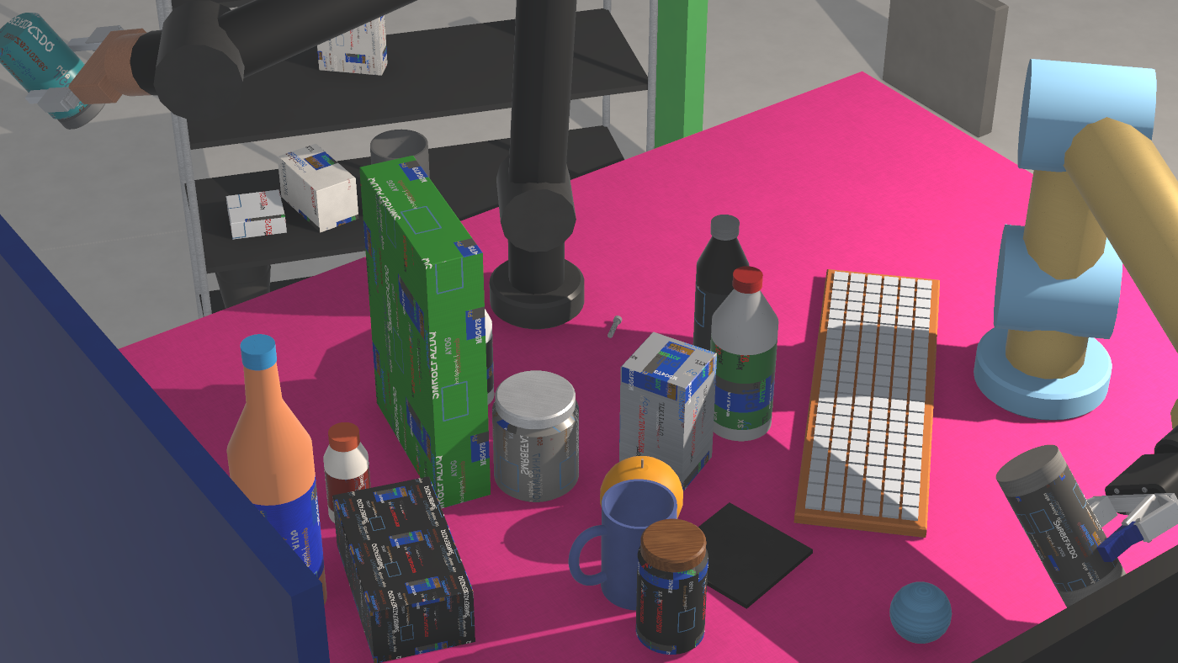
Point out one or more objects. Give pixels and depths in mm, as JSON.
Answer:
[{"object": "jar", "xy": [43, 63], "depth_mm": 2077}]

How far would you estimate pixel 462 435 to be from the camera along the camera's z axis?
2.01 metres

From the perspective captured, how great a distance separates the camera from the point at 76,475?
1482mm

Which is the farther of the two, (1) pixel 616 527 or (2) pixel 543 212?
(2) pixel 543 212

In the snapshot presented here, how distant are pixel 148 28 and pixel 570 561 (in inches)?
107.68

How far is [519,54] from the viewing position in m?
2.13

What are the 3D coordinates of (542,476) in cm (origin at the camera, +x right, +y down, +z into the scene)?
(-4.6, 14.4, 203.9)

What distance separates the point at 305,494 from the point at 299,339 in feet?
1.52

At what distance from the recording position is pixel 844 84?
275.1 centimetres

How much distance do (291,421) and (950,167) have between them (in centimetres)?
108.7

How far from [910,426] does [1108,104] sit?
39.4cm

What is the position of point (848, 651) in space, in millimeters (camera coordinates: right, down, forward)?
(240, 296, 1899)

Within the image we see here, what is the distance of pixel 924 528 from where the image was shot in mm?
2017

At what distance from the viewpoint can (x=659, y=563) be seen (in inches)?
71.92

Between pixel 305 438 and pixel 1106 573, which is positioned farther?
pixel 305 438

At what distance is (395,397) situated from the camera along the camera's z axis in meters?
2.11

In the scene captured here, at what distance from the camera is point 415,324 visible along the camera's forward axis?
1965mm
